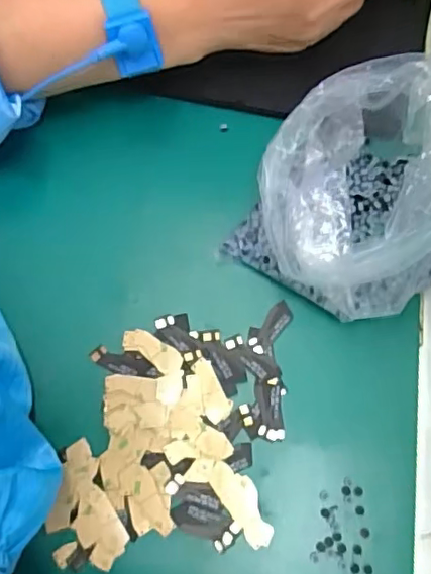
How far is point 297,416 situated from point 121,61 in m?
0.229

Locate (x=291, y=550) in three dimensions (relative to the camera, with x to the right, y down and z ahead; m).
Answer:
(0.042, 0.146, 0.310)

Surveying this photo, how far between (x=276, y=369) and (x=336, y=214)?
9.7 centimetres

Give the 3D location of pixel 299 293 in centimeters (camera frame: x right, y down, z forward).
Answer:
(5.1, 0.5, 34.5)

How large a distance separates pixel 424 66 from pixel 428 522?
0.784 feet

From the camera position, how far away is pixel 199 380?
33.3cm

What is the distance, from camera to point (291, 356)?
1.123 ft

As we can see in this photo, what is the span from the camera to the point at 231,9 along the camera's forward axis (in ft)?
1.109

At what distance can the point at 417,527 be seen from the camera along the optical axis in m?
0.310

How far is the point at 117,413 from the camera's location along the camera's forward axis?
32.9cm

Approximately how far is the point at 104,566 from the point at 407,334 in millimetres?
218

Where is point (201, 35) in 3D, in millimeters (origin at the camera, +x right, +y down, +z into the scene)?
(-7, -149, 353)

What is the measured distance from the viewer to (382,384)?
0.337 m

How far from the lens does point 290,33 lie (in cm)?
34.7

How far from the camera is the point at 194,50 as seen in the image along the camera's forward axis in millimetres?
362

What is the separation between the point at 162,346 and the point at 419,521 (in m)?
0.176

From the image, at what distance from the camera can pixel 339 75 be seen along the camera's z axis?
12.08 inches

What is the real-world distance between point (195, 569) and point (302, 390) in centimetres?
11.5
